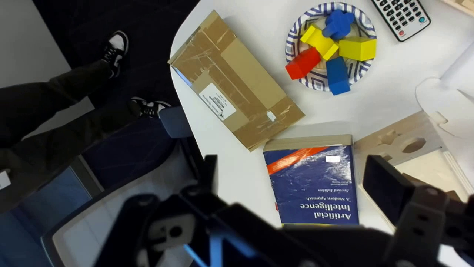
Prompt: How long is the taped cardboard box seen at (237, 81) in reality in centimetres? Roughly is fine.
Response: 26 cm.

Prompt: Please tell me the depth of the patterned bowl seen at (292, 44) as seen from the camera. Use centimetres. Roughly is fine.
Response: 49 cm.

